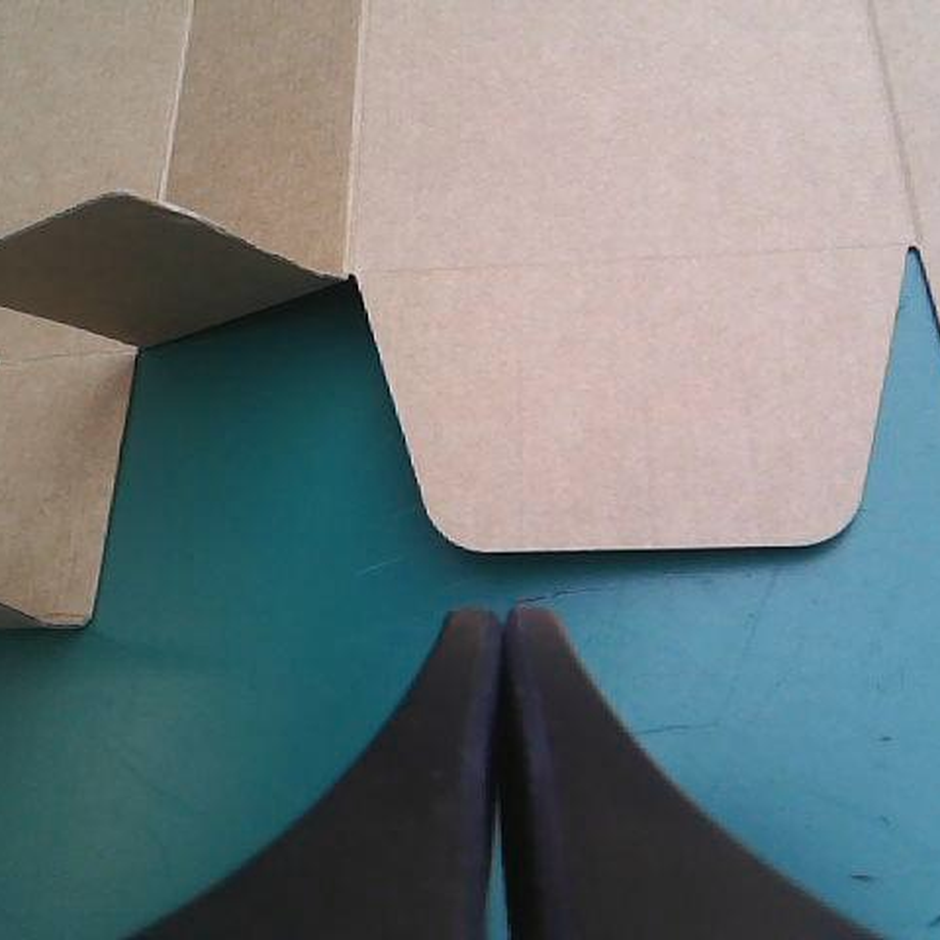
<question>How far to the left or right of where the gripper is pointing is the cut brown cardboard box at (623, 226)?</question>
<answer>Right: 4.4 centimetres.</answer>
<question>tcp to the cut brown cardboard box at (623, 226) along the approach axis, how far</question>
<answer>~23.2 centimetres.</answer>
